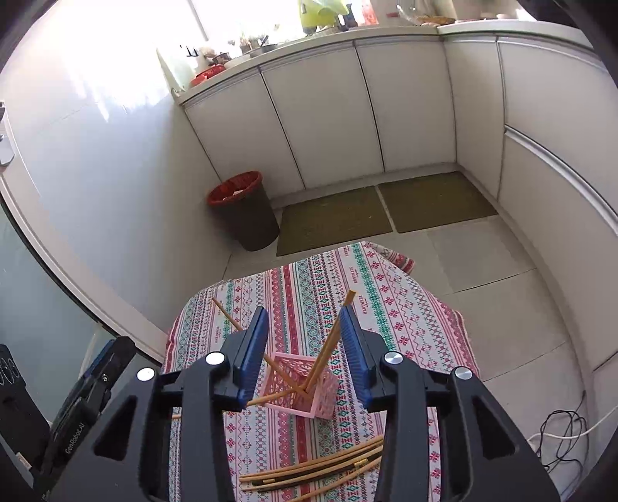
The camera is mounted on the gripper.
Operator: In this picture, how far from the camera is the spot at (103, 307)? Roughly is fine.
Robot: 14 inches.
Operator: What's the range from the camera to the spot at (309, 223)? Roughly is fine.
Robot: 44 inches.
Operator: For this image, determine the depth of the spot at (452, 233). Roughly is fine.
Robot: 31 inches.
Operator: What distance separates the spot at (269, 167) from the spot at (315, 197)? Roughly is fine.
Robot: 12 inches.
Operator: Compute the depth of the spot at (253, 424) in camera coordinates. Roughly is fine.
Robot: 12 inches.
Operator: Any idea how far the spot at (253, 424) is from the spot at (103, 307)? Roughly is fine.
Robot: 15 inches.
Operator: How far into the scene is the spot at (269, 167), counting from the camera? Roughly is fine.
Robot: 43 inches.
